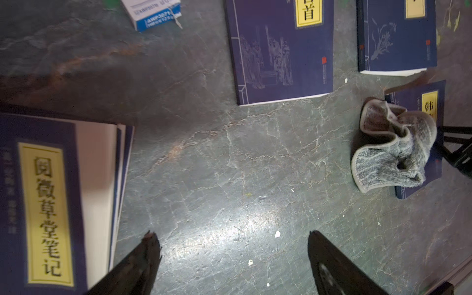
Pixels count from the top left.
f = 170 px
1. Relative to my gripper, is the dark blue book at column 423, row 97 on the left or the right?
right
2. How far in front of the end effector tip, along its axis, is the yellow title label at column 305, row 20? (Unit: centimeters) Round it. Spell it out.
eighteen centimetres
3. right shift needed to reach the yellow title label at column 305, row 20?
yes
4. Does pointing the jaws straight at the dark blue book at column 423, row 97 require an upward or a downward shift in the gripper camera image?
up
